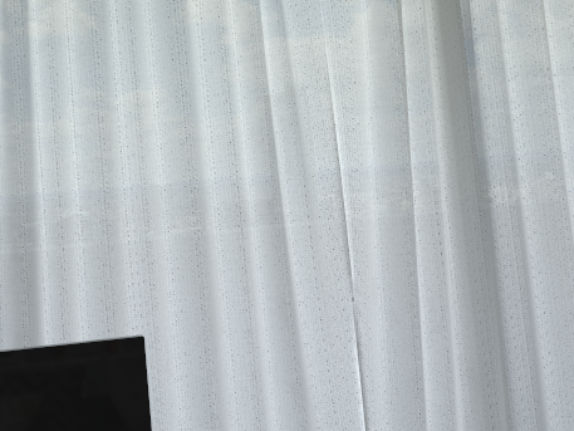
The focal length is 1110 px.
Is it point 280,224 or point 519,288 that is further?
point 519,288

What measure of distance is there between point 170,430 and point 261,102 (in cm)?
94

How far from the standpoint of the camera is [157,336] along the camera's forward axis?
313 cm

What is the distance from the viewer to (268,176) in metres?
3.19

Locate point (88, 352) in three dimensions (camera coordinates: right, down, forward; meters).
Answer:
(-0.31, 0.22, 1.77)

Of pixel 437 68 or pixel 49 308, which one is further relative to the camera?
pixel 437 68

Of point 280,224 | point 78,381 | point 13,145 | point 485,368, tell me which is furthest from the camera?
point 485,368

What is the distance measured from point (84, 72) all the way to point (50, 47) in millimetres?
119

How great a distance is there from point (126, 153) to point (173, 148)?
14 cm

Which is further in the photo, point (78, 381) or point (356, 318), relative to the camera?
point (356, 318)

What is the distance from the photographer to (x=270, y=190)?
3.18m

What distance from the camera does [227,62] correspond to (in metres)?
3.17

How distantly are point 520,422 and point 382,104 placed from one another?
39.6 inches

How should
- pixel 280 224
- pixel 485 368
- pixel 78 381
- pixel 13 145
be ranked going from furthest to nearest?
pixel 485 368
pixel 280 224
pixel 13 145
pixel 78 381

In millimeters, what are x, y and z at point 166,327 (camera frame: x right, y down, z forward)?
(-340, 312, 3176)

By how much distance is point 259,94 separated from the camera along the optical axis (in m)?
3.17

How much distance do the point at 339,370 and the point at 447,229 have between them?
1.75ft

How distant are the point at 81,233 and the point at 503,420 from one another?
52.4 inches

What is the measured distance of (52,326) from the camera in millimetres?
3086

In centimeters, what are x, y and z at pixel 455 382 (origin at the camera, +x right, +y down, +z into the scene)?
(48, 47, 342)

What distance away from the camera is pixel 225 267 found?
10.6 ft

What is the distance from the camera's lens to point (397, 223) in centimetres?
331

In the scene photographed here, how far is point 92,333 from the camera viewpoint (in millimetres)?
3115
